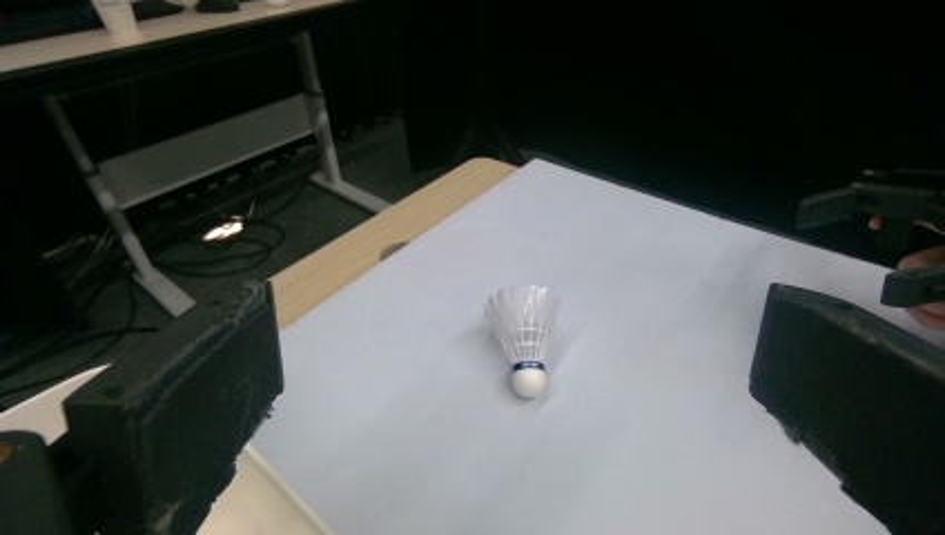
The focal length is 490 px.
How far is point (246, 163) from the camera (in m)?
2.125
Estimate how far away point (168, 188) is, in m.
1.740
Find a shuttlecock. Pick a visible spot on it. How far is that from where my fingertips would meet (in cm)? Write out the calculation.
Where the fingertips would meet: at (513, 300), depth ≈ 11.4 cm
Shuttlecock: at (524, 328), depth ≈ 37.6 cm
Ahead = object depth − fingertip depth = 37.6 − 11.4 = 26.2 cm
Right of the fingertips ≈ 3.1 cm
Down from the fingertips ≈ 4.0 cm
Straight-line distance = √(ahead² + right² + down²) = √(26.2² + 3.1² + 4.0²) = 26.7 cm
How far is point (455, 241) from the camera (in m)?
0.543
